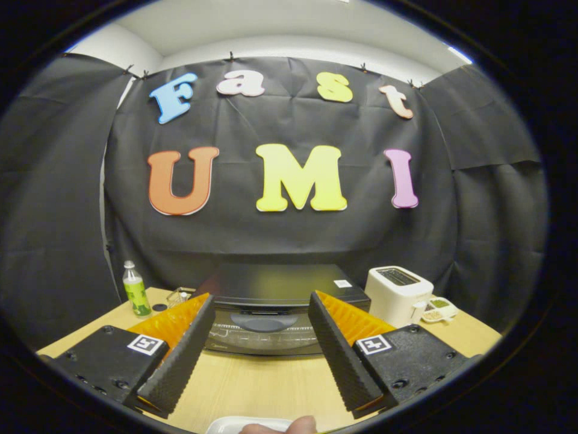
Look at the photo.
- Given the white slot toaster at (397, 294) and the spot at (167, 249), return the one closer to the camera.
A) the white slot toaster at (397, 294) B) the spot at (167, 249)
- A) the white slot toaster at (397, 294)
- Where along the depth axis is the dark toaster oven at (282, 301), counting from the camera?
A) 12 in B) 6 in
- A) 12 in
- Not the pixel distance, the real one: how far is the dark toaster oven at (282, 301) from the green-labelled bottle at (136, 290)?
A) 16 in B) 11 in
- A) 16 in
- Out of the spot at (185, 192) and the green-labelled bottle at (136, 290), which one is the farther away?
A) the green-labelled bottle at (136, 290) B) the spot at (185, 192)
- B) the spot at (185, 192)
